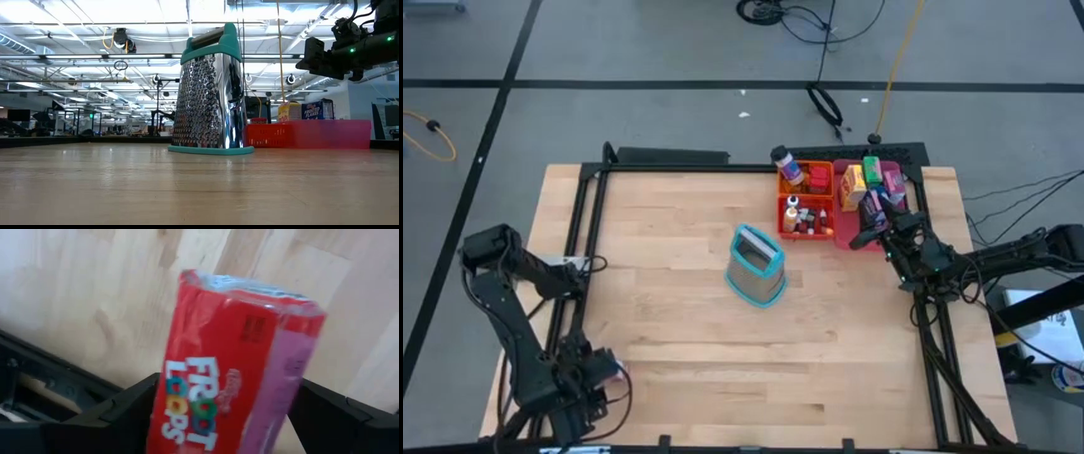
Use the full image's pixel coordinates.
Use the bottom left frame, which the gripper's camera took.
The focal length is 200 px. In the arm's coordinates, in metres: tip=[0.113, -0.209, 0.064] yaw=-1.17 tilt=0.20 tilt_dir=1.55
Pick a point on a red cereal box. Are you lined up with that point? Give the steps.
Red cereal box: pixel (234, 364)
Spot straight below the gripper: (219, 378)
Error right in the picture ≈ 0.008 m
Error up in the picture ≈ 0.024 m
Picture right, in the arm's axes = (cos(yaw), sin(yaw)) = (cos(-1.17), sin(-1.17)) = (0.390, -0.921)
Picture up, in the arm's axes = (-sin(yaw), cos(yaw)) = (0.921, 0.390)
Move = error right × picture right + error up × picture up = 0.008 × (0.390, -0.921) + 0.024 × (0.921, 0.390) = (0.025, 0.002) m
Goal = tip + move = (0.113, -0.209) + (0.025, 0.002) = (0.138, -0.207) m
Length of the move = √(0.025² + 0.002²) = 0.025 m
Lined up (within 0.02 m)? 0.025 ≥ 0.02, so no
